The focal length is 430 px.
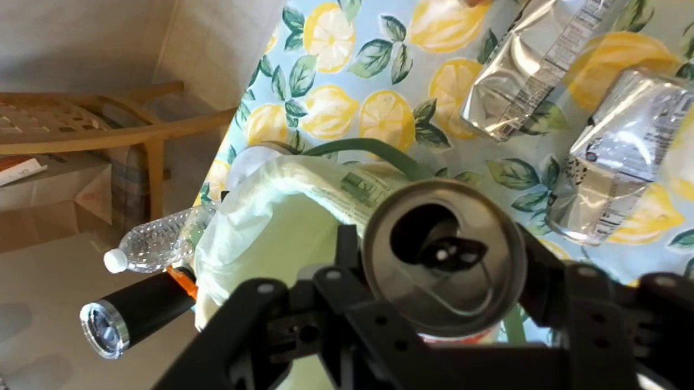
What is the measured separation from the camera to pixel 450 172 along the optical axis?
47.8cm

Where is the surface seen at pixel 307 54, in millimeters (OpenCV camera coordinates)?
(-48, -172, 530)

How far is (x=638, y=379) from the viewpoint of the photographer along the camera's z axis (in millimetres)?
75

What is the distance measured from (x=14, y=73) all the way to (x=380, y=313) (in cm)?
164.7

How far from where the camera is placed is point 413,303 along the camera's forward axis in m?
0.134

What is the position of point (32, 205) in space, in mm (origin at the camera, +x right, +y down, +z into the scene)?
(-852, 29, 1187)

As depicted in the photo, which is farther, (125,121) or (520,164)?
(125,121)

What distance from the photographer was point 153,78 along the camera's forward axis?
1.750 meters

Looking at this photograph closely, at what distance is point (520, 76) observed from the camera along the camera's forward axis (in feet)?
1.206

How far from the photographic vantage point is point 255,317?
10.4cm

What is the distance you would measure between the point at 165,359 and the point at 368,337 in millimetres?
1666

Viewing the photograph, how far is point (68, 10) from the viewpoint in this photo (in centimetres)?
132.3

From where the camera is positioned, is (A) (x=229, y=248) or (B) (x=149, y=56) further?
(B) (x=149, y=56)

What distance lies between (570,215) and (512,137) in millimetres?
98

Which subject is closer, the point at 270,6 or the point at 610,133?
the point at 610,133

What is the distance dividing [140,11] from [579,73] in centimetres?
153.2

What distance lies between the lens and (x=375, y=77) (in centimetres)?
49.4

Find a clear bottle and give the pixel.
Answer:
(161, 240)
